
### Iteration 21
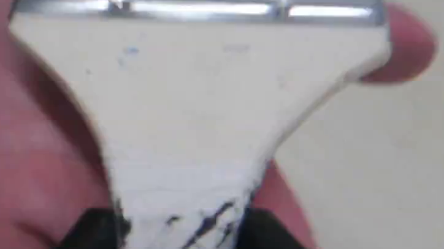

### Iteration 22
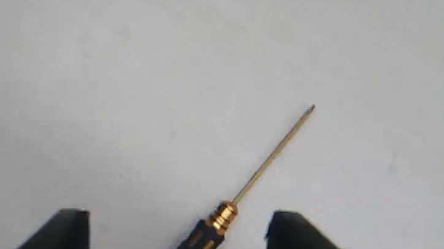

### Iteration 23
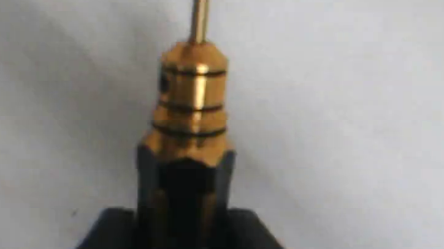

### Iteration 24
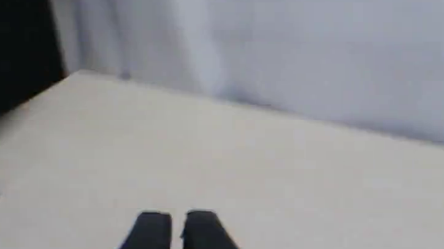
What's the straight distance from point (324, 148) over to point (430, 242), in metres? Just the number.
0.215
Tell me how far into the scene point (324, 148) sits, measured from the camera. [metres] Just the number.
0.785
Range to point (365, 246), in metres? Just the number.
0.608
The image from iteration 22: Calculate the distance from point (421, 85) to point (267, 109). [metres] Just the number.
0.101
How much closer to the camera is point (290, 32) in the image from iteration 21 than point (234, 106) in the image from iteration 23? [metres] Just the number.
0.020
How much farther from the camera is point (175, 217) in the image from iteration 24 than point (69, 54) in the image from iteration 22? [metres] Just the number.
0.296
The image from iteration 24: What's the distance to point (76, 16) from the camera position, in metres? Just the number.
1.078
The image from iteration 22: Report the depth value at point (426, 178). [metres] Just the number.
0.364
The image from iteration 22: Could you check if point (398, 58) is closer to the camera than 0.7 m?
yep
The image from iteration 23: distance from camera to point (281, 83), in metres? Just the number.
0.129
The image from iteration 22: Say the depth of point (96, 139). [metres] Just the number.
0.366
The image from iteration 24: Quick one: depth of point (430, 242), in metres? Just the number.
0.606
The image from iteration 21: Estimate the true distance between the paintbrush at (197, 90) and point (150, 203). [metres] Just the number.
0.023
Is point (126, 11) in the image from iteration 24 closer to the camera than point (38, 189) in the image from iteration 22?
nope
